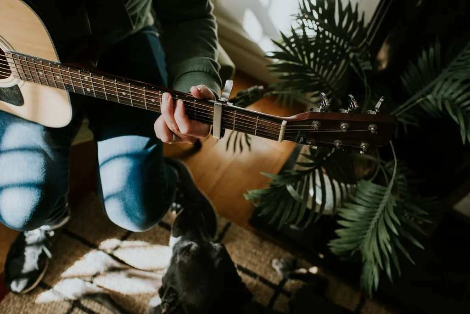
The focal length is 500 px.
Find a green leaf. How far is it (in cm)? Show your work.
Pixel: (377, 224)
Edges: (362, 288), (392, 145)
Apparent size = sqrt((392 - 362)^2 + (288 - 145)^2) = 146 px
Real size: about 29.1 cm
Distance = focal length * real size / apparent size = 500 * 29.1 / 146 = 99.7 cm
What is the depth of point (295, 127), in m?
0.827
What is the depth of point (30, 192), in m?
0.986
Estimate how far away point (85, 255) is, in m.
1.243
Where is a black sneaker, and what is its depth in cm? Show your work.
Pixel: (29, 258)
Edges: (10, 291), (67, 208)
Apparent size = sqrt((67 - 10)^2 + (291 - 208)^2) = 101 px
Real size: about 23.9 cm
Distance = focal length * real size / apparent size = 500 * 23.9 / 101 = 118.3 cm
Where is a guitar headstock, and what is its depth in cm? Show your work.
Pixel: (341, 127)
Edges: (286, 127), (395, 127)
Apparent size = 395 - 286 = 109 px
Real size: about 18.1 cm
Distance = focal length * real size / apparent size = 500 * 18.1 / 109 = 83.0 cm
